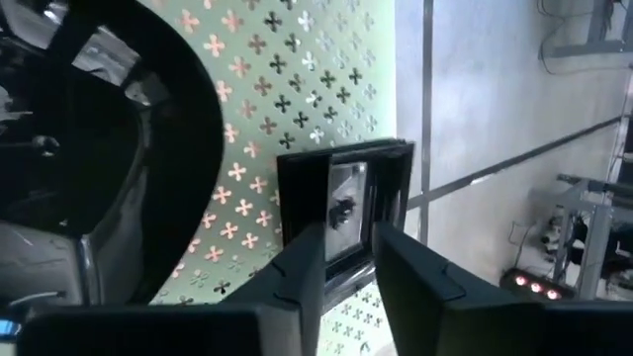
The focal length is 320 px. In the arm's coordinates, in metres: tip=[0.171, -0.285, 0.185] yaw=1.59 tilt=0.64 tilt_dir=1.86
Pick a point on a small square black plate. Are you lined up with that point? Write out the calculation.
Small square black plate: pixel (345, 202)
Spot straight below the gripper: (307, 212)
Error right in the picture ≈ 0.017 m
Error up in the picture ≈ 0.003 m
Picture right, in the arm's axes = (cos(yaw), sin(yaw)) = (cos(1.59), sin(1.59)) = (-0.019, 1.000)
Picture up, in the arm's axes = (-sin(yaw), cos(yaw)) = (-1.000, -0.019)
Move = error right × picture right + error up × picture up = 0.017 × (-0.019, 1.000) + 0.003 × (-1.000, -0.019) = (-0.003, 0.017) m
New position = tip + move = (0.171, -0.285) + (-0.003, 0.017) = (0.168, -0.268) m
Length of the move = √((-0.003)² + 0.017²) = 0.017 m
Lined up (within 0.02 m)? 0.017 < 0.02, so yes
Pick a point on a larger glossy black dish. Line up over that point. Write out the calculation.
Larger glossy black dish: pixel (99, 148)
Spot straight below the gripper: (307, 212)
Error right in the picture ≈ -0.067 m
Error up in the picture ≈ 0.029 m
Picture right, in the arm's axes = (cos(yaw), sin(yaw)) = (cos(1.59), sin(1.59)) = (-0.019, 1.000)
Picture up, in the arm's axes = (-sin(yaw), cos(yaw)) = (-1.000, -0.019)
Move = error right × picture right + error up × picture up = -0.067 × (-0.019, 1.000) + 0.029 × (-1.000, -0.019) = (-0.028, -0.068) m
New position = tip + move = (0.171, -0.285) + (-0.028, -0.068) = (0.143, -0.353) m
Length of the move = √((-0.028)² + (-0.068)²) = 0.074 m
Lined up before the move (within 0.02 m)? 0.074 ≥ 0.02, so no
